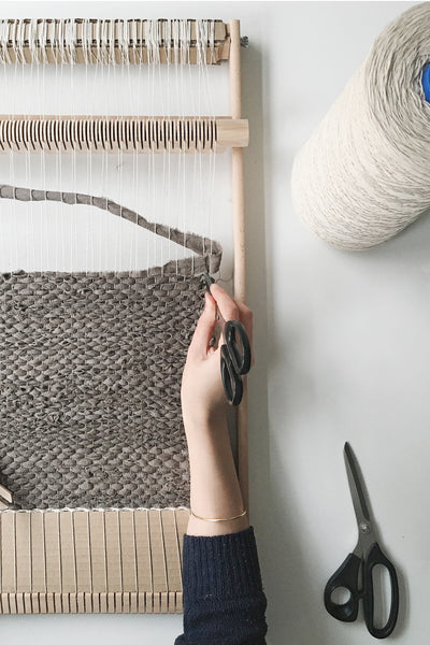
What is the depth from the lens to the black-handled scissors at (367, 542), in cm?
102.4
